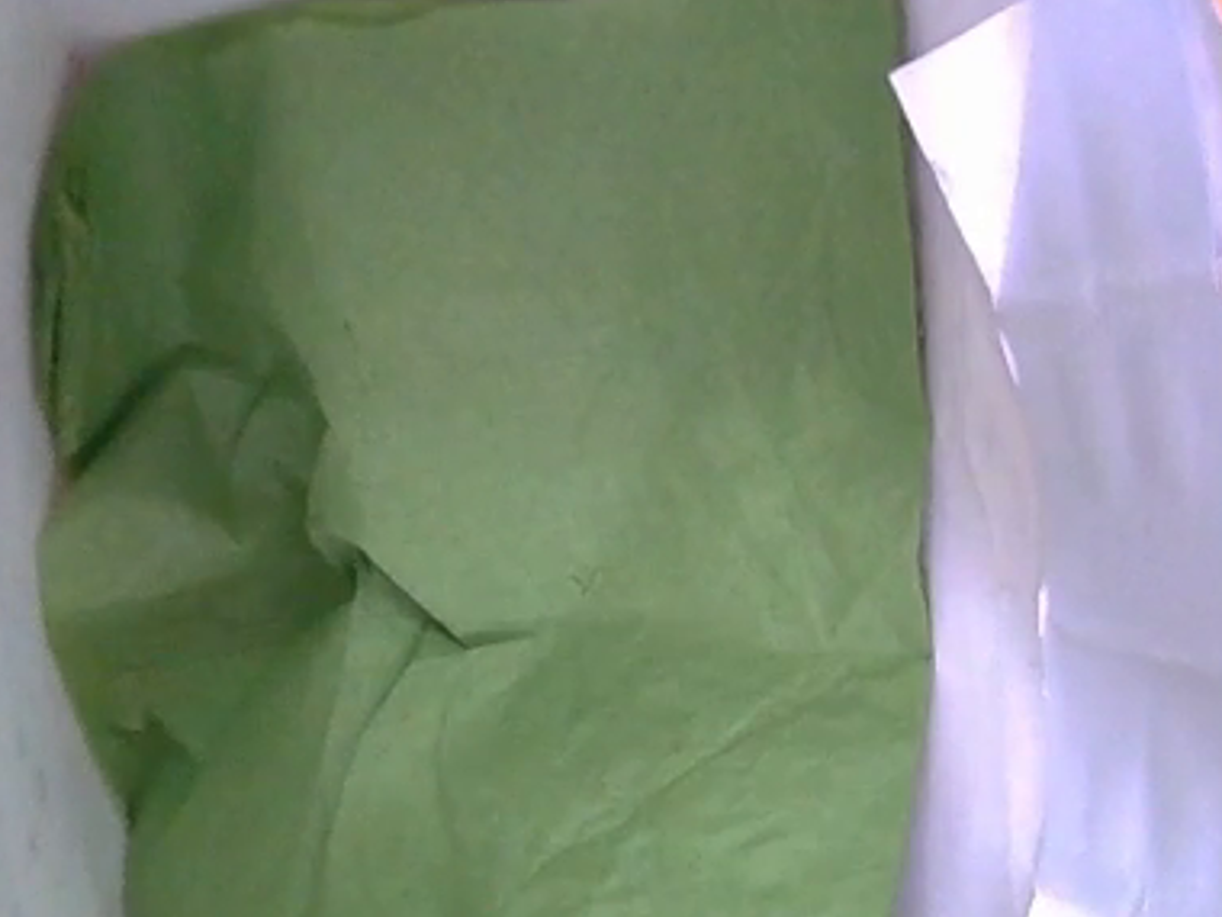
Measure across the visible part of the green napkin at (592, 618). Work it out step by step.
Physical size ≈ 13.7 cm
Edges: (50, 630), (921, 612)
Size in pixels = √((921 − 50)² + (630 − 612)²) = 871 px
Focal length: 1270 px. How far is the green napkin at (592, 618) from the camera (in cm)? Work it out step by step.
Distance = focal length × physical size ÷ size in pixels = 1270 × 13.7 ÷ 871 = 20.0 cm
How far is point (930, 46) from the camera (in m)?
0.159
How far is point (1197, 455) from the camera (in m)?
0.138
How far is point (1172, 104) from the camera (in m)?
0.129
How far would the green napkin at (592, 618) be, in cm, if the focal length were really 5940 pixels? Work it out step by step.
Distance = focal length × physical size ÷ size in pixels = 5940 × 13.7 ÷ 871 = 93.4 cm
